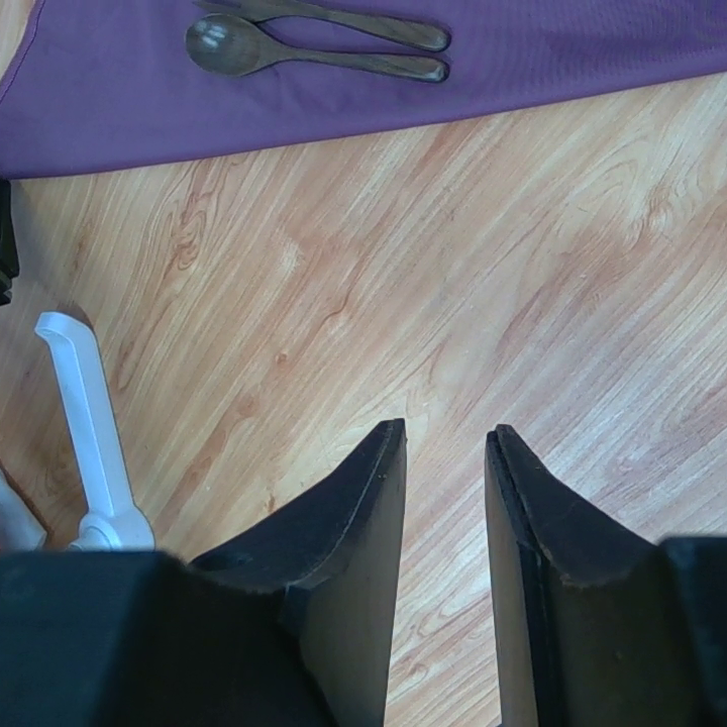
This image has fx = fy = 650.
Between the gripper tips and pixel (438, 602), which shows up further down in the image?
Pixel (438, 602).

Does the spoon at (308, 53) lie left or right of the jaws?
Left.

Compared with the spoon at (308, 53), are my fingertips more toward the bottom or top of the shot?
Bottom.

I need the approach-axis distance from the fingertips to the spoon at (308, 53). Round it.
0.27 meters.

